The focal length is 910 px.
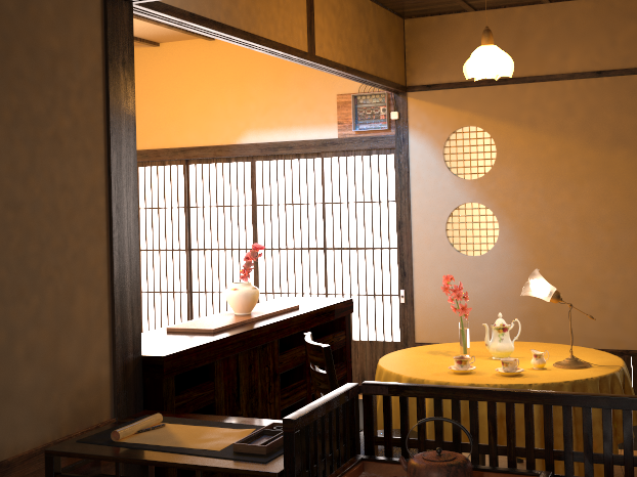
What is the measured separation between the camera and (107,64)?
3.60 metres

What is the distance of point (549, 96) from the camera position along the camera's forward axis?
679 centimetres

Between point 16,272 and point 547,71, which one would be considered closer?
point 16,272

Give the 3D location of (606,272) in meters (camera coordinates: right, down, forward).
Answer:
(2.12, 0.25, 6.70)

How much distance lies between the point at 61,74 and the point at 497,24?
4381 millimetres

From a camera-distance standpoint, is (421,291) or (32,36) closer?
(32,36)

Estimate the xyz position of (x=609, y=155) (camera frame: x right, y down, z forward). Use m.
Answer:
(2.14, -0.61, 6.64)

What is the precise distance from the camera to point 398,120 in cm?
726

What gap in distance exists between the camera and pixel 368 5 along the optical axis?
6.44 m

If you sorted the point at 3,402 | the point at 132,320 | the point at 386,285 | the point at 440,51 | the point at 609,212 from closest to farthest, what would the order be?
the point at 3,402, the point at 132,320, the point at 609,212, the point at 440,51, the point at 386,285

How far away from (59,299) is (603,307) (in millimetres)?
4553

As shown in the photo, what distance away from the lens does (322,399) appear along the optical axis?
301 centimetres

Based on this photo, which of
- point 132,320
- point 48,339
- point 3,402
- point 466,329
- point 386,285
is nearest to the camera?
point 3,402

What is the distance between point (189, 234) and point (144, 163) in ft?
2.60

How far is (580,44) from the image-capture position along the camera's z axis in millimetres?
6682

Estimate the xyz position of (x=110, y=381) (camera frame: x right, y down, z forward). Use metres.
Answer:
(-0.82, 0.56, 3.64)

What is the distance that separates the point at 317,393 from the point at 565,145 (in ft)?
11.2

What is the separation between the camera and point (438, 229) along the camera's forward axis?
718cm

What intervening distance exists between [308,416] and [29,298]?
110cm

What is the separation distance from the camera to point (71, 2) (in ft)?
11.2

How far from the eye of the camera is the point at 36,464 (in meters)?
3.23

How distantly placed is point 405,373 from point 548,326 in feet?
8.29

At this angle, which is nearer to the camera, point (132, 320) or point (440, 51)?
point (132, 320)
